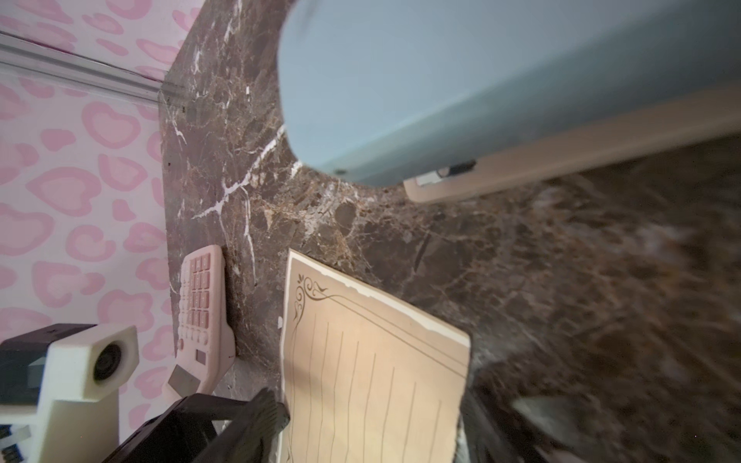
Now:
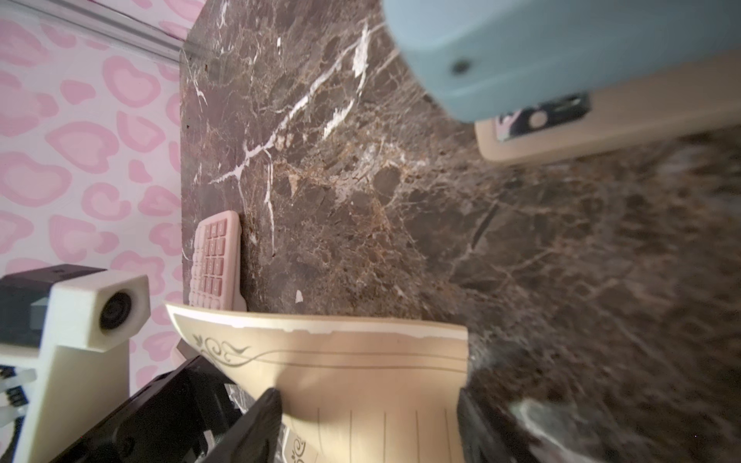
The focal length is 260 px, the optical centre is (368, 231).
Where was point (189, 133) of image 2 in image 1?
[170, 170]
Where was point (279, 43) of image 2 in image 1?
[248, 91]
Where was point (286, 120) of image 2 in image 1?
[258, 161]
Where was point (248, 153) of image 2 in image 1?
[227, 190]
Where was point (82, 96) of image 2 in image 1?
[62, 142]
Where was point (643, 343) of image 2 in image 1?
[538, 341]
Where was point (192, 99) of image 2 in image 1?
[172, 138]
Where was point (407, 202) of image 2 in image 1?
[363, 233]
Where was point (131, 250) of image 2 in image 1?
[117, 289]
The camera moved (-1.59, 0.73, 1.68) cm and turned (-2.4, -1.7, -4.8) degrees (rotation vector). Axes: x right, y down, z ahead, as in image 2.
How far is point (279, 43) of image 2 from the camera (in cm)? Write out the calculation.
Match in image 1: (248, 91)
Lens distortion: small, but non-square pixels can throw off triangulation
Depth by eye ≈ 19.1 cm
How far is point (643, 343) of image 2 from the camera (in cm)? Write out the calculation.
Match in image 1: (538, 341)
Lens distortion: small
Without the rotation = (538, 341) rotated by (2.4, 1.7, 4.8) degrees = (537, 344)
Shift in x = 537 - 643 = -106 px
Pixels from centre = 537 - 368 = 169 px
Depth = (focal length * move right - pixels from centre * move ahead) / shift = (260 * (-1.59) - 169 * 1.68) / (-106) = (-413.4 - 283.92) / (-106) = -697.32 / (-106) = 6.6 cm
